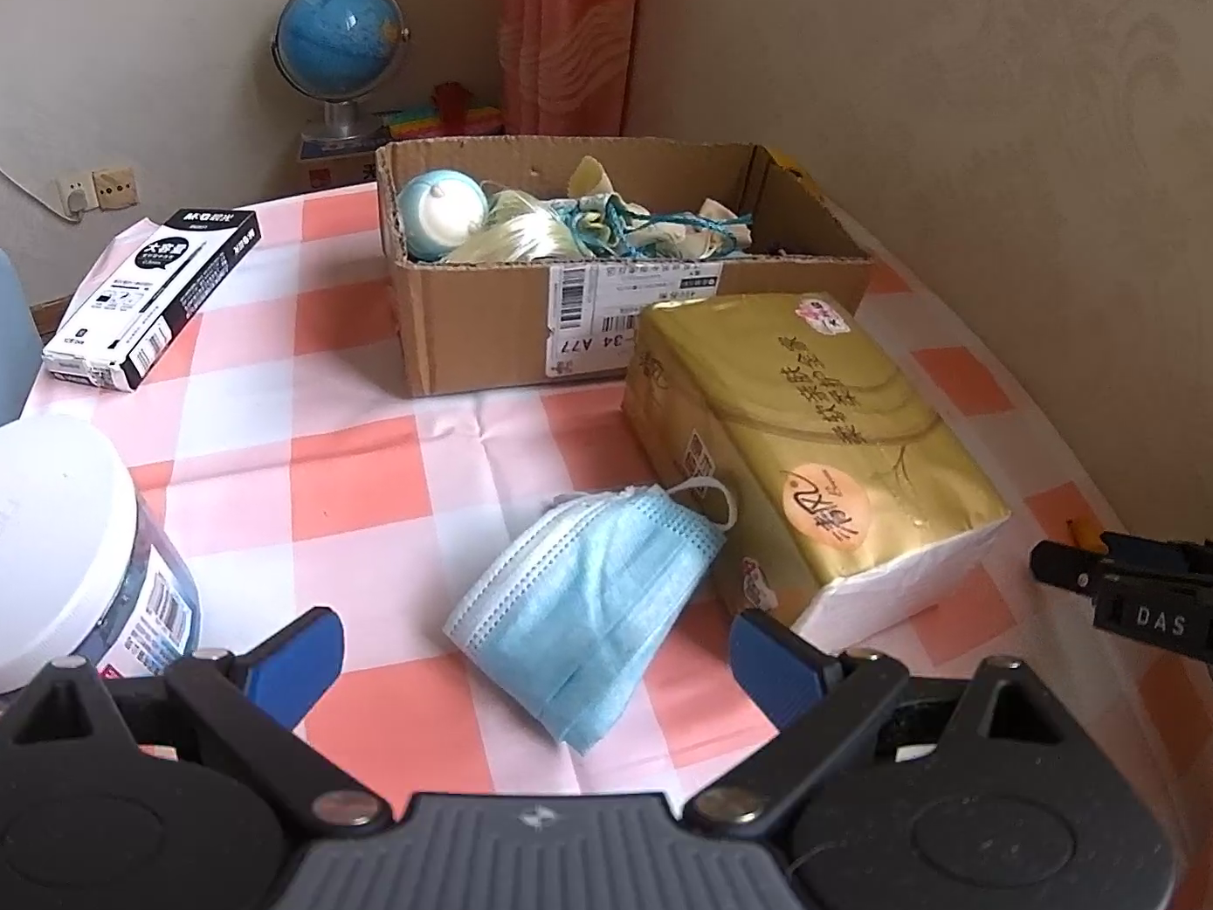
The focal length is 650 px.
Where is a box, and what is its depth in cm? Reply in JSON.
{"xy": [474, 326], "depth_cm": 25.5}
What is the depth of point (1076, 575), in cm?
20.1
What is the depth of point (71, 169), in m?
0.923
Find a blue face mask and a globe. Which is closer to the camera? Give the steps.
Blue face mask: at (571, 614), depth ≈ 18.8 cm
Globe: at (338, 38), depth ≈ 78.6 cm
Compare the depths: 18.8 < 78.6
Answer: blue face mask
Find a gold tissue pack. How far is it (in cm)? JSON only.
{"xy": [867, 511], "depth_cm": 17.7}
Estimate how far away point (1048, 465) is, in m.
0.279
